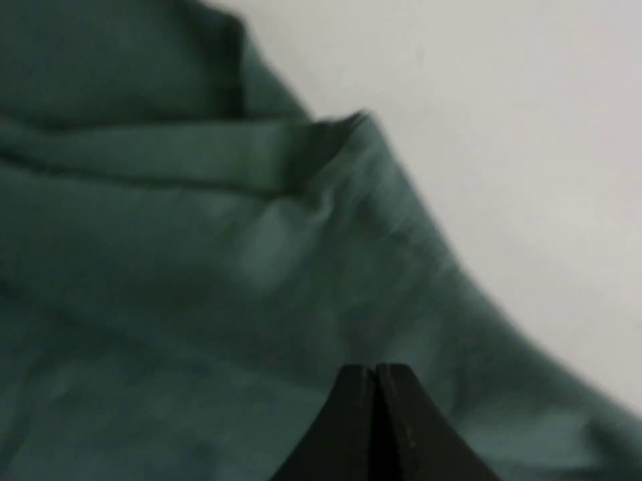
Query: Kindly provide the distance between the point at column 409, row 416 and the point at column 81, row 39. Give it in centimetres.
Result: Approximately 20.1 cm.
Query: Depth of the point at column 628, row 300 from the viewer? Give it in centimetres.
Result: Approximately 21.0 cm.
Query: depth of the point at column 72, row 108
Give it in centimetres.
Result: Approximately 23.0 cm.
Query: From the point at column 295, row 38, how far is the point at column 483, row 250? Give it in centimetres.
Result: Approximately 11.0 cm.
